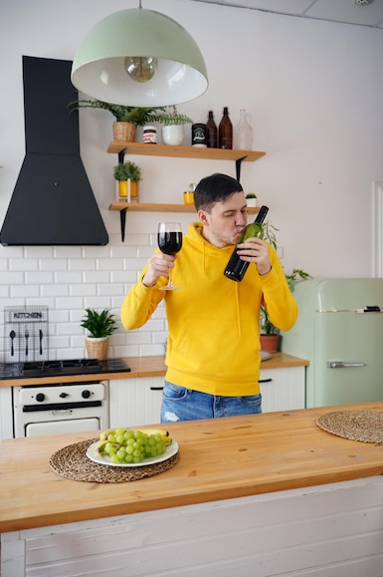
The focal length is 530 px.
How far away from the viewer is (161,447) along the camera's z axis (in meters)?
1.42

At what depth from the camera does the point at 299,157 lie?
403cm

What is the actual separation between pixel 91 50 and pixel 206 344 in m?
1.06

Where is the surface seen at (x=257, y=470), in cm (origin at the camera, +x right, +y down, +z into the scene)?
(17, 47, 136)

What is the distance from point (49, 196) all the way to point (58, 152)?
299 millimetres

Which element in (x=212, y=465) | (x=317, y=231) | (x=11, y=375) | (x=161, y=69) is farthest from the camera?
(x=317, y=231)

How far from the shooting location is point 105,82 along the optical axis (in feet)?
5.81

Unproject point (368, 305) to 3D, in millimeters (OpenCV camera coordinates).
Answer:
(1133, 109, 3376)

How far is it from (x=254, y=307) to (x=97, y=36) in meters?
1.09

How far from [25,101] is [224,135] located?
132 centimetres

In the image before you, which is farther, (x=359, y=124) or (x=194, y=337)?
(x=359, y=124)

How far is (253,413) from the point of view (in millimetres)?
2034

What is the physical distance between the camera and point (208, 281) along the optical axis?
6.65 feet

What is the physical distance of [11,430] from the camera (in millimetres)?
2813

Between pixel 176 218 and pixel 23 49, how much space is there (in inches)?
57.4

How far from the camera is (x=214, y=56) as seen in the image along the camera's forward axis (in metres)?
3.80

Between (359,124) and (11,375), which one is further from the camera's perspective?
(359,124)

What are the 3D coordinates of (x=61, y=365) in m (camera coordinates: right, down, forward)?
(-0.80, 0.47, 3.21)

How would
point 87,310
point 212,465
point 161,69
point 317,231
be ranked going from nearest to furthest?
point 212,465
point 161,69
point 87,310
point 317,231

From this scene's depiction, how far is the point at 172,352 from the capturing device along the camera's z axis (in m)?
2.07

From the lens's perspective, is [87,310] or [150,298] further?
[87,310]

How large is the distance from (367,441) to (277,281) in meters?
0.63

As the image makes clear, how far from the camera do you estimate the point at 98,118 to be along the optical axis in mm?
3542
